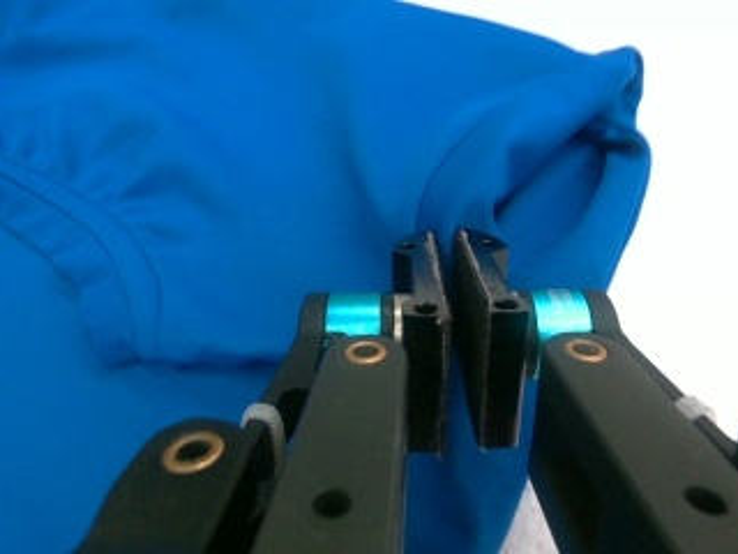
> Along the viewing direction, how far away is point (211, 278) (metres)?
approx. 0.138 m
> Along the viewing direction, how far away is point (439, 271) (metres)?
approx. 0.096 m
> Along the viewing direction, how far away is point (300, 141) (metres)?
approx. 0.169 m
> Along the viewing direction, how far away is point (19, 324) (metres)?
approx. 0.140 m
> Along the viewing direction, how far away is point (605, 169) (metres)?
approx. 0.144 m
> Along the viewing direction, how far away is point (12, 423) (metres)?
approx. 0.120 m
> Camera distance of point (181, 100) (metres)?
approx. 0.186 m
